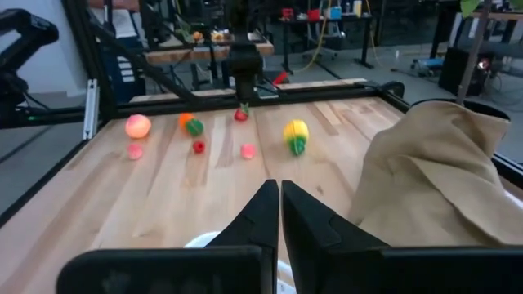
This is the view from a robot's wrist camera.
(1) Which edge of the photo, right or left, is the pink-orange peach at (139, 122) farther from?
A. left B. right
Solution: B
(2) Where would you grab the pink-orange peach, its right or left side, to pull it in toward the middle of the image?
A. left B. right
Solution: B
